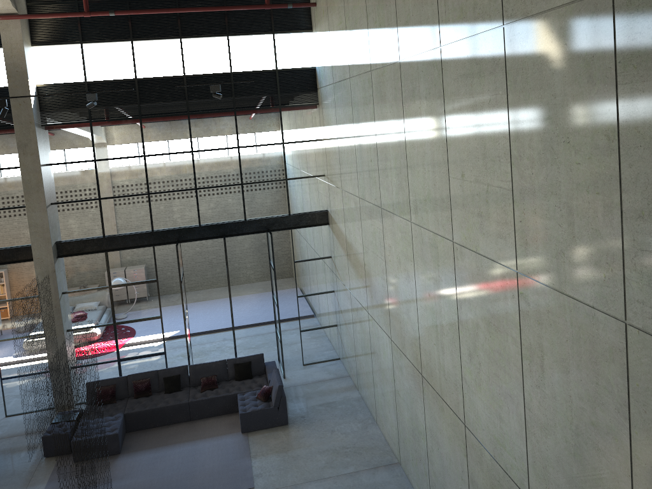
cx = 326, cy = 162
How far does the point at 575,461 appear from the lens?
15.2ft

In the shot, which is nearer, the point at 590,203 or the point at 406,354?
the point at 590,203

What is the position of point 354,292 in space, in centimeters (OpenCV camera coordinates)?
(62, 275, 1186)

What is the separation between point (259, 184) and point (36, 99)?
527 centimetres

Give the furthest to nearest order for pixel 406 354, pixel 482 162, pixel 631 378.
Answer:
1. pixel 406 354
2. pixel 482 162
3. pixel 631 378

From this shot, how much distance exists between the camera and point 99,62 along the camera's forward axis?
12.6 m

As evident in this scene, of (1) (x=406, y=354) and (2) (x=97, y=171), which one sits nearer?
(1) (x=406, y=354)

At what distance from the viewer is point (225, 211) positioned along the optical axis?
13384mm

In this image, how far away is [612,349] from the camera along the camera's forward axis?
4.06 m

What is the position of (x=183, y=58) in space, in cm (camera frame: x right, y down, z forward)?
(-331, -241, 1294)

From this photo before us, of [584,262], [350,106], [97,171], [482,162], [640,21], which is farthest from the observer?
[97,171]

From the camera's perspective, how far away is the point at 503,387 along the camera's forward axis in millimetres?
5754

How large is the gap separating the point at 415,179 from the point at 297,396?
282 inches

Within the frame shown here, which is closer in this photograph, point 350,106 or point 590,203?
point 590,203

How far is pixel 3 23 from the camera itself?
11.6 m

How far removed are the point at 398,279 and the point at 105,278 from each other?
7.50 meters

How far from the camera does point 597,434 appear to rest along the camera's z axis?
4.32m

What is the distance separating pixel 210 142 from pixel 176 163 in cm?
92

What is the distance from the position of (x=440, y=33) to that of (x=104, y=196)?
931cm

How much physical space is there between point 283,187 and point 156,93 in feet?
12.1

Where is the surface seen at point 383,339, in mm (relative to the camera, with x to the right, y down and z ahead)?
(1034, 3161, 10025)

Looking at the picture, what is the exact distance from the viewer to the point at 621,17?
365 centimetres

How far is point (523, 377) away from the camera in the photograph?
5.36m
